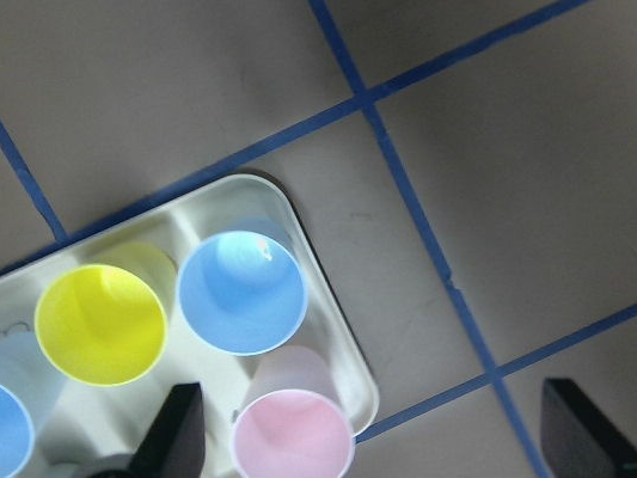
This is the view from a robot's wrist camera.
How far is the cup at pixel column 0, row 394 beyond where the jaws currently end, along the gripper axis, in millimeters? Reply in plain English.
The cup at pixel column 0, row 394 lies ahead of the gripper tips, along the gripper axis, by 173 mm.

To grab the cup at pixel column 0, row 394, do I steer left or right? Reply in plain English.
To bring the tool in line with the cup at pixel column 0, row 394, nudge it left.

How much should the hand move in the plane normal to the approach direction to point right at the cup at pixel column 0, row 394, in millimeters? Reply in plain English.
To line the gripper up with the cup at pixel column 0, row 394 in its own frame, it should move 216 mm to the left and 88 mm down.

